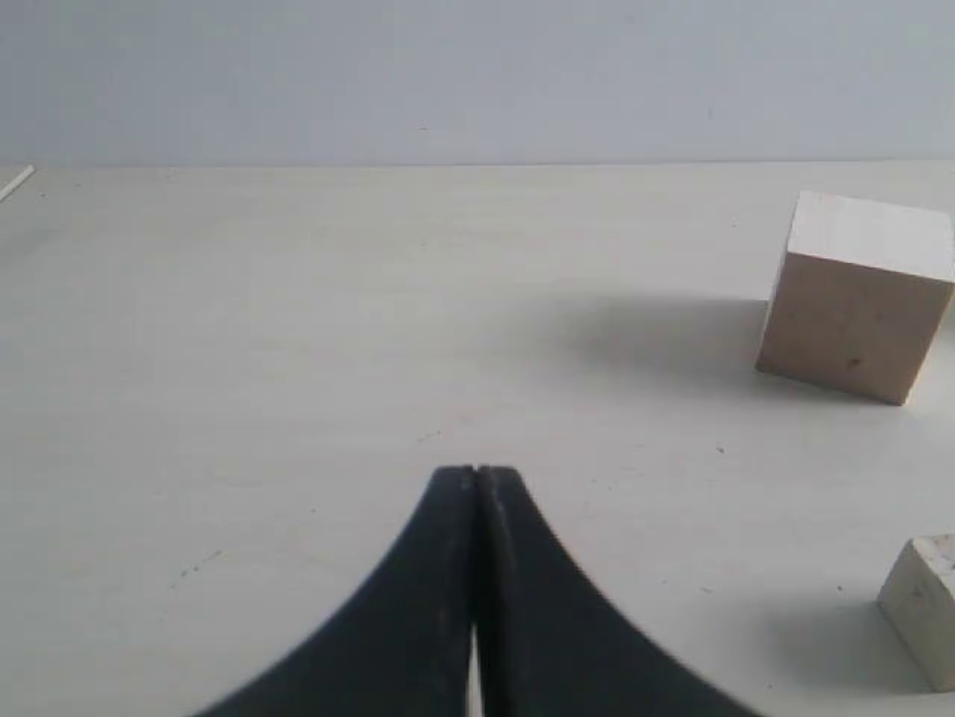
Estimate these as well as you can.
<question>Sorting detections by x ascending, would the smallest bare wood cube at pixel x=867, y=269 come before or after an object sitting exactly at the image centre?
1. after
2. before</question>
<answer>1</answer>
<question>If I push the smallest bare wood cube at pixel x=867, y=269 from its right side, will it move toward the centre or away from the centre of the photo?
1. away from the centre
2. toward the centre</question>
<answer>2</answer>
